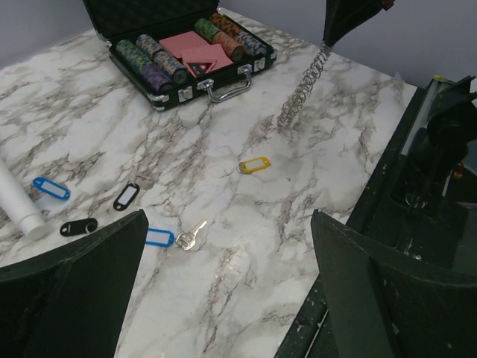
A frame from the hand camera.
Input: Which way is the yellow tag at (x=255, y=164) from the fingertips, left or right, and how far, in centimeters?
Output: 3 cm to the right, approximately.
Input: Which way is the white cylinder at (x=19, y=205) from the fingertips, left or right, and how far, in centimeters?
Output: 28 cm to the left, approximately.
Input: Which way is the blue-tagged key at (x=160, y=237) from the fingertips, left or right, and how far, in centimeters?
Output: 10 cm to the left, approximately.
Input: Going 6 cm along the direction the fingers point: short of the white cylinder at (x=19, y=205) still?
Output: Yes
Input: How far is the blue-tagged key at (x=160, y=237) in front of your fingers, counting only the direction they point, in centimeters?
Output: Looks like 11 cm.
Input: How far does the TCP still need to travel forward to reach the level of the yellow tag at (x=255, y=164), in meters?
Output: I'd say 0.25 m.
